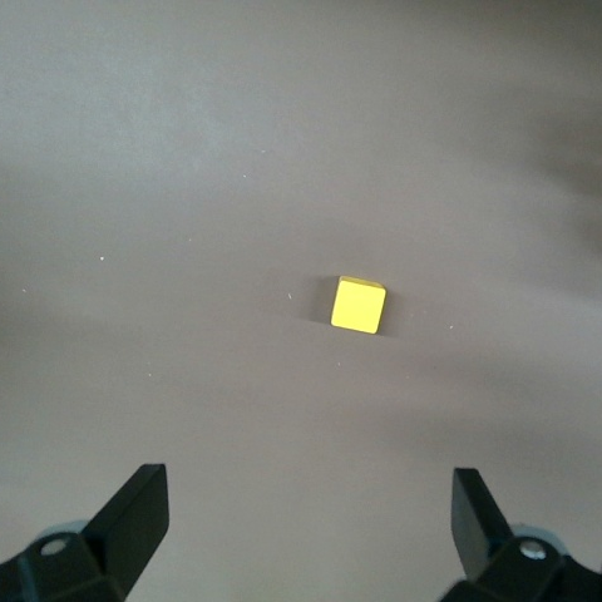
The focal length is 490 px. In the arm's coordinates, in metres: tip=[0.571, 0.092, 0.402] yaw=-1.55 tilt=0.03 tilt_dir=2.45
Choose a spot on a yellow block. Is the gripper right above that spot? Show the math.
Yellow block: at (359, 297)
Where the gripper would land: (339, 313)
Gap right in the image ~ 0.021 m
Gap up in the image ~ 0.017 m
Image right, in the arm's axes = (cos(yaw), sin(yaw)) = (cos(-1.55), sin(-1.55)) = (0.021, -1.000)
Image up, in the arm's axes = (-sin(yaw), cos(yaw)) = (1.000, 0.021)
Move = gap right * image right + gap up * image up = 0.021 * (0.021, -1.000) + 0.017 * (1.000, 0.021) = (0.017, -0.021) m
New position = tip + move = (0.571, 0.092) + (0.017, -0.021) = (0.588, 0.071) m
Length of the move = sqrt(0.017**2 + (-0.021)**2) = 0.027 m
Lined up (within 0.02 m)? 0.027 >= 0.02, so no
